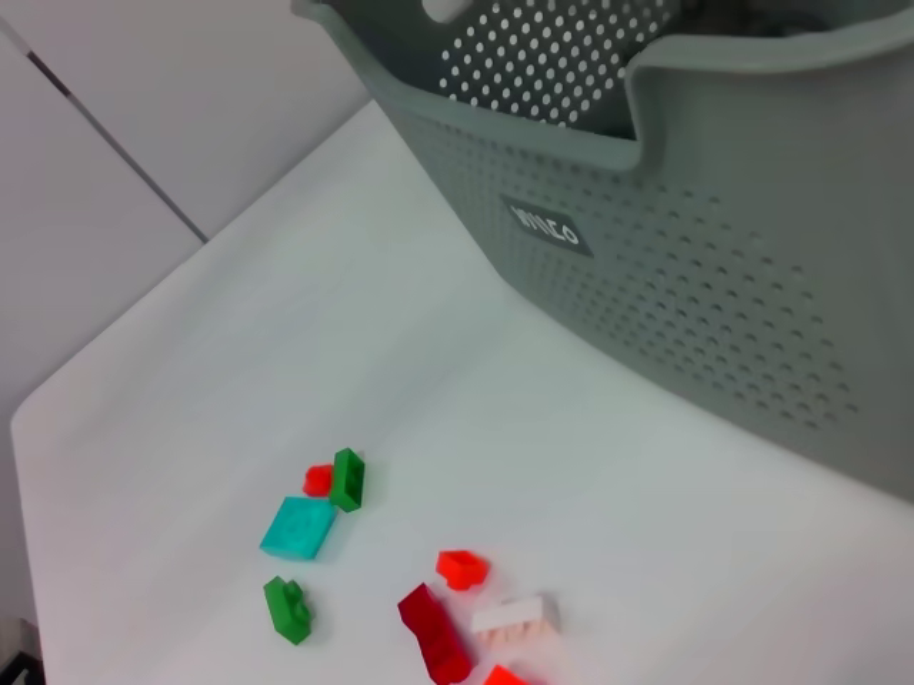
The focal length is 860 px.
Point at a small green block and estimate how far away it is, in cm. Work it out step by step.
Position in the image: (347, 464)
Edge pixels: (343, 509), (352, 450)
Apparent size = √((352 - 343)² + (509 - 450)²) = 60 px
True size ≈ 3.2 cm
Distance = focal length × true size / apparent size = 860 × 3.2 / 60 = 45.9 cm
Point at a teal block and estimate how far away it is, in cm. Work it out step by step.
Position in the image: (303, 521)
Edge pixels: (284, 557), (314, 500)
Apparent size = √((314 - 284)² + (557 - 500)²) = 64 px
True size ≈ 3.2 cm
Distance = focal length × true size / apparent size = 860 × 3.2 / 64 = 43.0 cm
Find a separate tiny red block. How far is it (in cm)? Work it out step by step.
Position in the image: (464, 570)
Edge pixels: (437, 570), (487, 570)
Apparent size = 487 - 437 = 50 px
True size ≈ 2.1 cm
Distance = focal length × true size / apparent size = 860 × 2.1 / 50 = 36.1 cm
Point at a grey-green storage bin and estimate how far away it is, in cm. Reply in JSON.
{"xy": [729, 250], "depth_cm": 24.9}
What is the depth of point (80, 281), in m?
0.770
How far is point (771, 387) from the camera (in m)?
0.293
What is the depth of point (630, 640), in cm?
31.7
